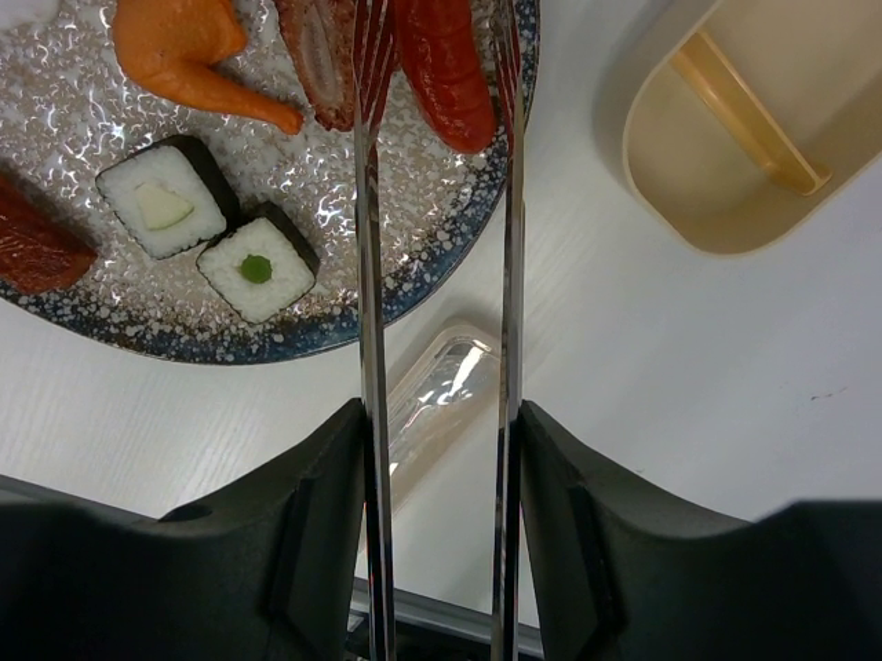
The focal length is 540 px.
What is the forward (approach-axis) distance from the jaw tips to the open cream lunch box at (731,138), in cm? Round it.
15 centimeters
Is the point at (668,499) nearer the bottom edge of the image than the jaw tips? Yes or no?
yes
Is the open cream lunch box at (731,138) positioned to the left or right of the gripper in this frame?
right
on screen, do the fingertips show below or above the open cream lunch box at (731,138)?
below
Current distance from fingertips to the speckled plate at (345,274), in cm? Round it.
14 centimeters
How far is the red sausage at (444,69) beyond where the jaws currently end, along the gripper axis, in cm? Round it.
12 centimeters
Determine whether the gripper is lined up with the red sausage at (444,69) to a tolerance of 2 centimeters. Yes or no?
no
